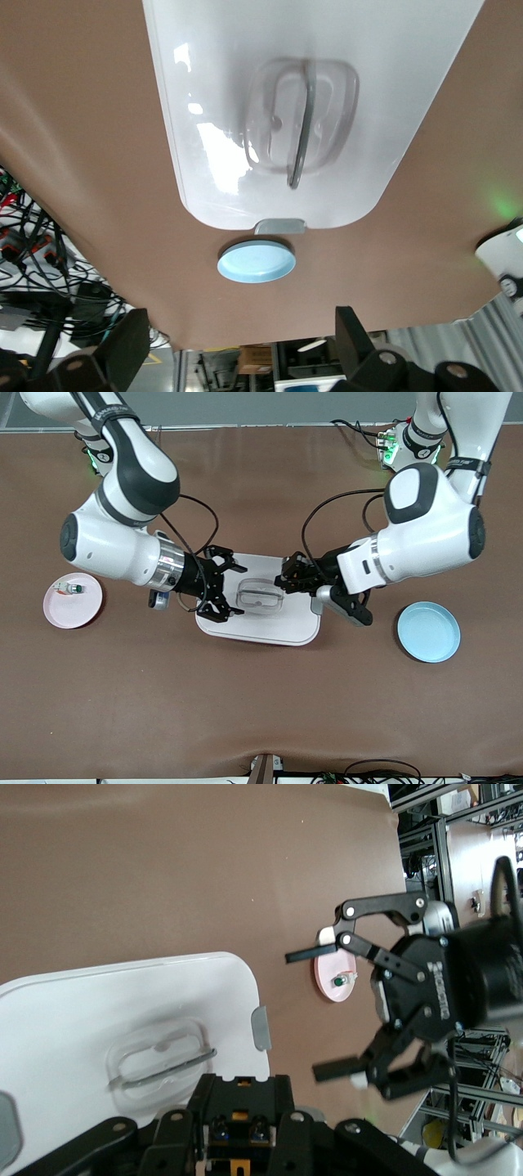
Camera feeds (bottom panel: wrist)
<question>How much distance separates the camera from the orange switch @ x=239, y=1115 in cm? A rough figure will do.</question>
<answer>12</answer>
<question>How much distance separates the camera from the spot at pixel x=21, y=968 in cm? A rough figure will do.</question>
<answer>39</answer>
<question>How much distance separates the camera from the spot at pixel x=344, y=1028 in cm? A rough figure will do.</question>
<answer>90</answer>
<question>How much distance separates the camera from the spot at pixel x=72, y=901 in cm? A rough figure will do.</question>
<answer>43</answer>
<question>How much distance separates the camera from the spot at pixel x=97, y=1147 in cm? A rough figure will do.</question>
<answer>10</answer>
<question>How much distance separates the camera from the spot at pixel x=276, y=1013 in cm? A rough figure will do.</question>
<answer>71</answer>
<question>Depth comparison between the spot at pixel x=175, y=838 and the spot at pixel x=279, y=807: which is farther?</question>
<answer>spot at pixel x=279, y=807</answer>
